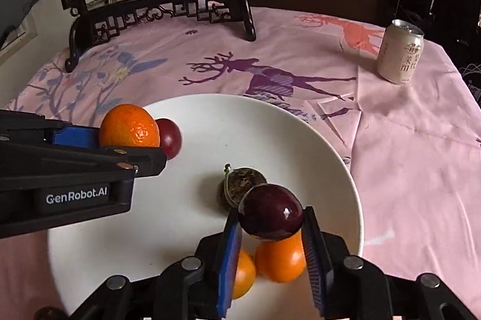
Suppose a straight sweep across the picture passes the dark round fruit at [270, 212] and then the red cherry tomato at [170, 135]. Does it end on the left or right side?
A) left B) right
-> A) left
If I drag the red cherry tomato at [170, 135] straight toward the dark round fruit at [270, 212], which way does it move in the image, left or right?
A) right B) left
-> A) right
If the screen darkens row by row starting at the top, which of the dark round fruit at [270, 212] or the red cherry tomato at [170, 135] goes dark first?
A) the dark round fruit B) the red cherry tomato
-> B) the red cherry tomato
